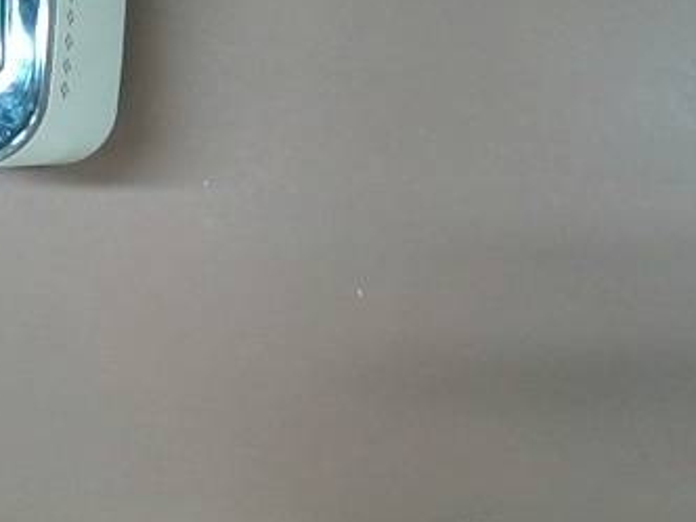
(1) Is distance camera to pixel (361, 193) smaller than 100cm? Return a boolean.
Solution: true
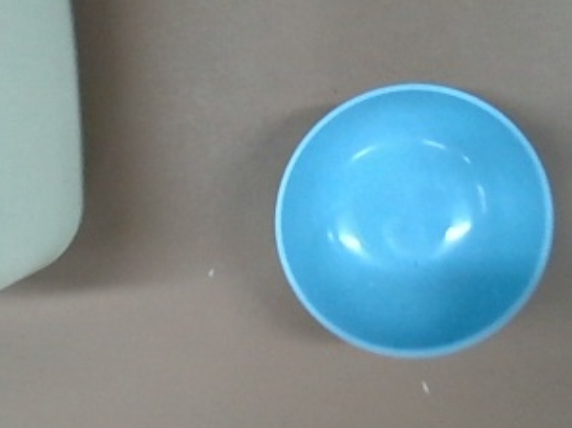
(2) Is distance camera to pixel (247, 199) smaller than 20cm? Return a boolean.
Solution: false
